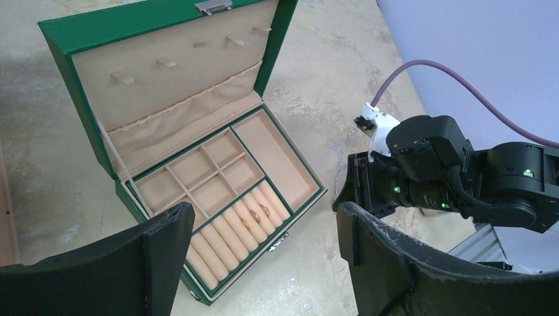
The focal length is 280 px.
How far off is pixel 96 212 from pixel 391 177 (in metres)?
0.371

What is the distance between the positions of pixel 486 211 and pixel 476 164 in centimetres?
5.5

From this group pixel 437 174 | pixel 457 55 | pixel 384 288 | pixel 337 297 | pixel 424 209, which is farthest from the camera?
pixel 457 55

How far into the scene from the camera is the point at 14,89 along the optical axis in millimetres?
330

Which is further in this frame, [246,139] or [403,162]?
[246,139]

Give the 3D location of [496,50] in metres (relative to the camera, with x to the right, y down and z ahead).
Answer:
(0.488, -0.253, 0.641)

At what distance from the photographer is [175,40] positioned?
9.62 inches

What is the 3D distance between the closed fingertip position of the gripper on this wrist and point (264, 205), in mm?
236

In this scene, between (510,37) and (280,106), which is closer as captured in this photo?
(280,106)

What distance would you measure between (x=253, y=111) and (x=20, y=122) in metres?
0.277

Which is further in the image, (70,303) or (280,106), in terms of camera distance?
(280,106)

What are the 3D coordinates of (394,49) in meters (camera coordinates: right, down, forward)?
(0.303, -0.304, 0.771)

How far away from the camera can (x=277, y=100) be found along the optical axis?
51.7cm

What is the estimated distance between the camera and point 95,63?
0.669 ft

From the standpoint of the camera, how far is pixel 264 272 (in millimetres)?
408

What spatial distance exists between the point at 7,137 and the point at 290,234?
1.227 feet

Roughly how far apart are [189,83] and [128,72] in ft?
0.251

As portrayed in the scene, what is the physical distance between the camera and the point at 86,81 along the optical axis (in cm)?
20.9

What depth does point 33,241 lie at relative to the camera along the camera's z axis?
0.298 m

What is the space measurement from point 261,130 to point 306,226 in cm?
17.3

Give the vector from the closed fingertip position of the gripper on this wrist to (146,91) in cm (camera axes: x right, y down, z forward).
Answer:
(-12.1, -9.0, 11.6)

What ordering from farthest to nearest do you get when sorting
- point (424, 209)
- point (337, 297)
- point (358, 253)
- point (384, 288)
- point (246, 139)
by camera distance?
point (424, 209), point (337, 297), point (246, 139), point (358, 253), point (384, 288)

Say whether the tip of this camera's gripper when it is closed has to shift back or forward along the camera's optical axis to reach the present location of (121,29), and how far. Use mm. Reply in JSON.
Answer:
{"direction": "forward", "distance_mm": 38}

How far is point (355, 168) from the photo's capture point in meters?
0.411

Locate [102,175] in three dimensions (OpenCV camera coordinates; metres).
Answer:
(-0.224, 0.018, 0.347)

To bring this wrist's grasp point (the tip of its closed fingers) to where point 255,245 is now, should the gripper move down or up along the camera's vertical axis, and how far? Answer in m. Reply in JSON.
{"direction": "down", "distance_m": 0.082}

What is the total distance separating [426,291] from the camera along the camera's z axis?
6.4cm
